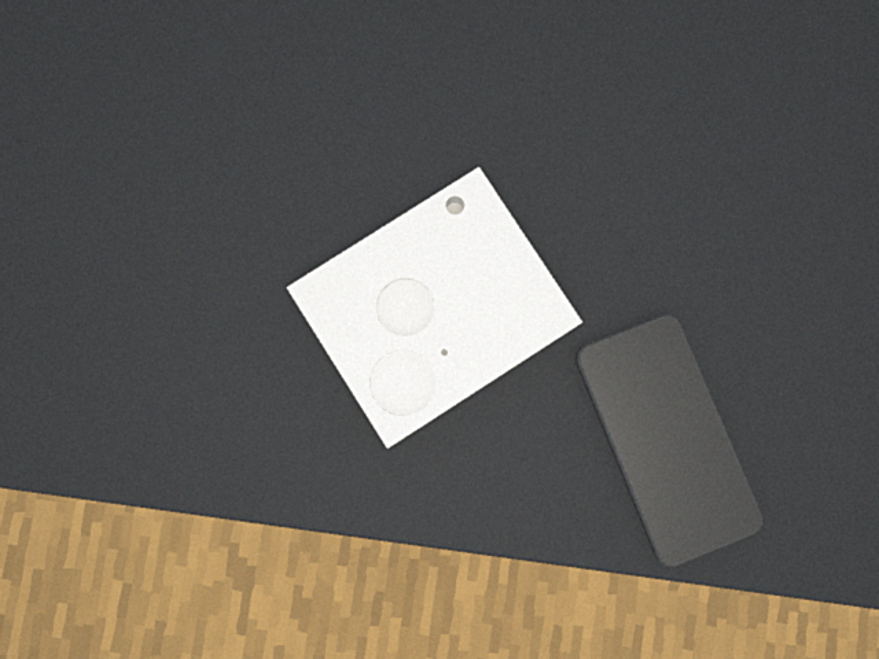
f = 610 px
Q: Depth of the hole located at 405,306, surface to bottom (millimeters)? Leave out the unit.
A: 7
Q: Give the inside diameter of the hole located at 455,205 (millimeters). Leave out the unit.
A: 13
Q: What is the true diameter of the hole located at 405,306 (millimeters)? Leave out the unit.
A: 38
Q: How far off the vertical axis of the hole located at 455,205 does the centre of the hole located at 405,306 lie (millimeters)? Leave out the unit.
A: 73
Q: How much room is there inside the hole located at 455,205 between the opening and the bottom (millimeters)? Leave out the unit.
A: 16
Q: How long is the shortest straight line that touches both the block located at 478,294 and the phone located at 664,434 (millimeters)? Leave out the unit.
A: 14
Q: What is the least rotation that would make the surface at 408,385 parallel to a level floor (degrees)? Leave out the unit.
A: 0
